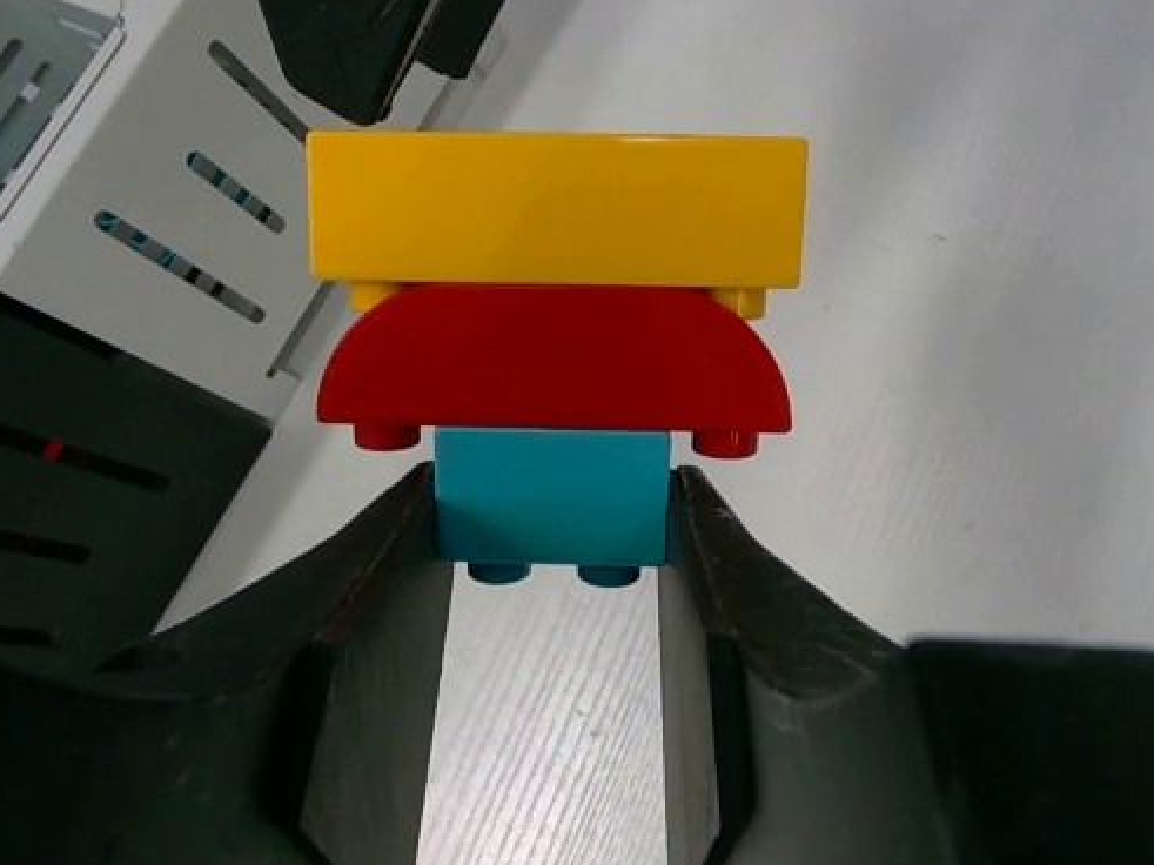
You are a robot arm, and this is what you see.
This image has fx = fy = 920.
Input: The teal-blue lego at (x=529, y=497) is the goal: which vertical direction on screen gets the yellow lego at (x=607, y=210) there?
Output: down
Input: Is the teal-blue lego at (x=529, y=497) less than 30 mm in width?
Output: yep
